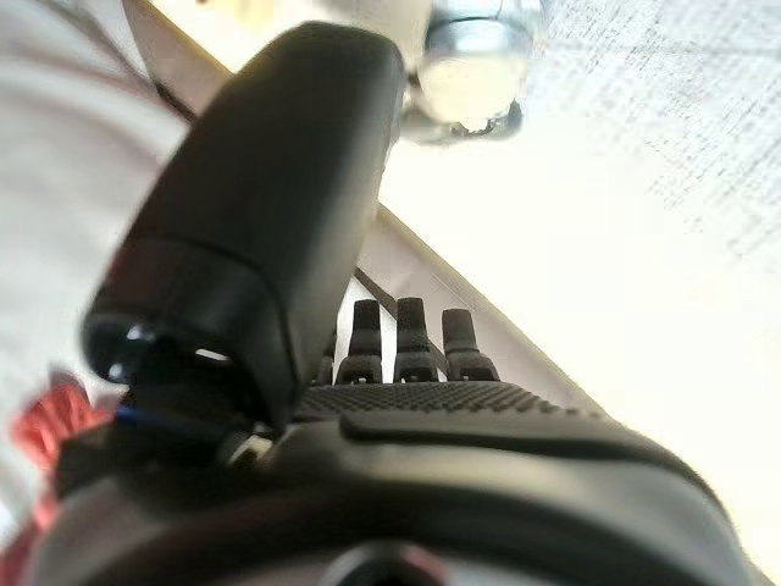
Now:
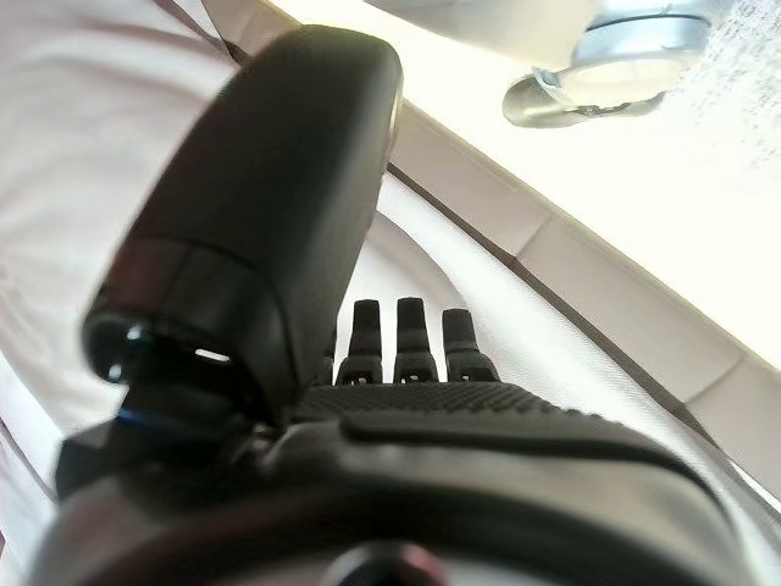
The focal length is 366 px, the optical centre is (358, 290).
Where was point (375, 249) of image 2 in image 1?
hidden
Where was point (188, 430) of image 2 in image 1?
on the gripper
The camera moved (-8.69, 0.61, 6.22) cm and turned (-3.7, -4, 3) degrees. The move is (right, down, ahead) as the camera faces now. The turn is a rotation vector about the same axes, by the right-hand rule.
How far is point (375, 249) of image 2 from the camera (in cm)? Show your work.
Same point in image 1: hidden, so can't triangulate
Depth by eye ≈ 36.9 cm
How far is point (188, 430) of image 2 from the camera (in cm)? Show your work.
Same point in image 1: it moves with the camera, so can't triangulate
Depth by eye ≈ 5.4 cm
